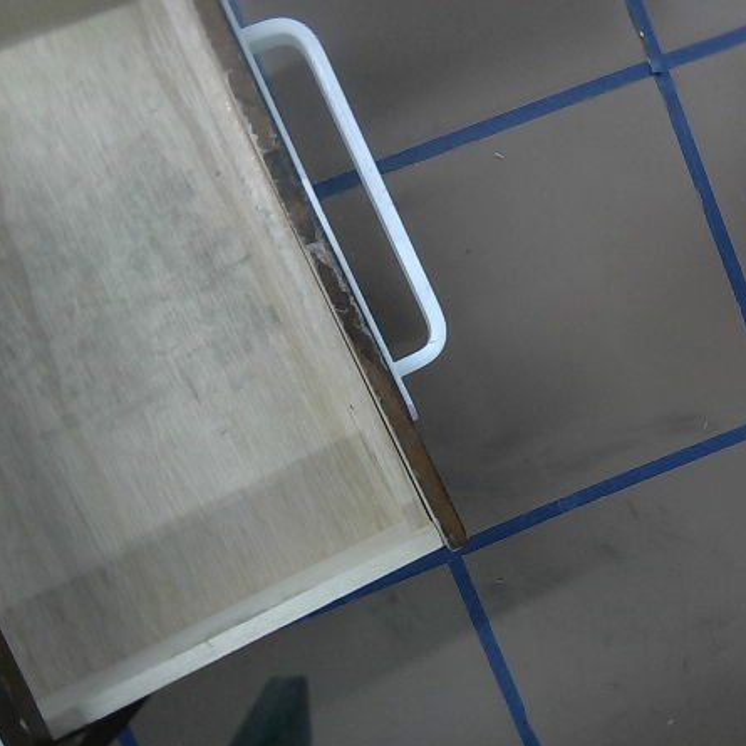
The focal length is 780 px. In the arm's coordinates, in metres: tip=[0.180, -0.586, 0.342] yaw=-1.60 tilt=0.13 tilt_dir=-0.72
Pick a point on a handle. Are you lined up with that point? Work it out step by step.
Handle: at (280, 32)
Where the gripper would land: (463, 493)
Offset right in the image ≈ -0.082 m
Offset up in the image ≈ 0.220 m
Image right, in the arm's axes = (cos(yaw), sin(yaw)) = (cos(-1.60), sin(-1.60)) = (-0.029, -1.000)
Image up, in the arm's axes = (-sin(yaw), cos(yaw)) = (1.000, -0.029)
Move = offset right × image right + offset up × image up = -0.082 × (-0.029, -1.000) + 0.220 × (1.000, -0.029) = (0.222, 0.076) m
Goal = tip + move = (0.180, -0.586) + (0.222, 0.076) = (0.402, -0.510) m
Length of the move = √(0.222² + 0.076²) = 0.235 m
Lined up (within 0.02 m)? 0.235 ≥ 0.02, so no
